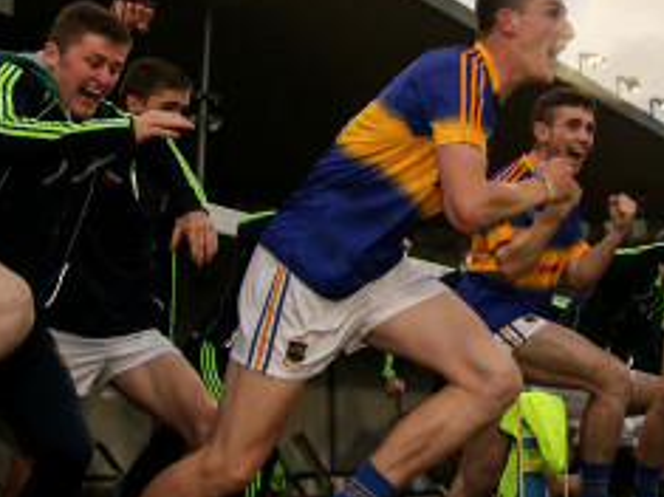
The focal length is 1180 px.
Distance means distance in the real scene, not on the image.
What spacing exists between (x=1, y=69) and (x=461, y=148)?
174cm

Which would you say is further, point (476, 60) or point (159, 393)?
point (159, 393)

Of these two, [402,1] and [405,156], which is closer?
[405,156]

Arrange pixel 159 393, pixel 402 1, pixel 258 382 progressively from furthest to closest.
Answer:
1. pixel 402 1
2. pixel 159 393
3. pixel 258 382

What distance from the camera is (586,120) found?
6.26m

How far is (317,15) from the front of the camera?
841 inches

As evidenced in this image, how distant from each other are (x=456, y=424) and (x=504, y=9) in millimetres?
1610

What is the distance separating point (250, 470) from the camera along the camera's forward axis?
12.6 ft

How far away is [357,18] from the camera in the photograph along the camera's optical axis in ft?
70.5

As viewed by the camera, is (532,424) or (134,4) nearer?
(134,4)

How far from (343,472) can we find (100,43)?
299 inches

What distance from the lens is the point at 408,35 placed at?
22.4 m

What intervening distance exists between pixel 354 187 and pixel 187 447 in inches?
66.6

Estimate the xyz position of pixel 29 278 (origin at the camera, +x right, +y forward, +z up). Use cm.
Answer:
(-113, 442, -11)

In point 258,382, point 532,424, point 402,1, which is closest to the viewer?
point 258,382

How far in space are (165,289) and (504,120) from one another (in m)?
22.2

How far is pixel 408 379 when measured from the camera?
48.0 feet

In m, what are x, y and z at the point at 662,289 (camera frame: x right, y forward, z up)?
(2.45, 8.81, -0.29)

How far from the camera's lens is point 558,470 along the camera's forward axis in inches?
269

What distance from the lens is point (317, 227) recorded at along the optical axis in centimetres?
407

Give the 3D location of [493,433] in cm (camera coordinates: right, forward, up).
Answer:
(80, 597, -91)

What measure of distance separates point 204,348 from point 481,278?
62.4 inches

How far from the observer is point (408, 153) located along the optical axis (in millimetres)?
4205
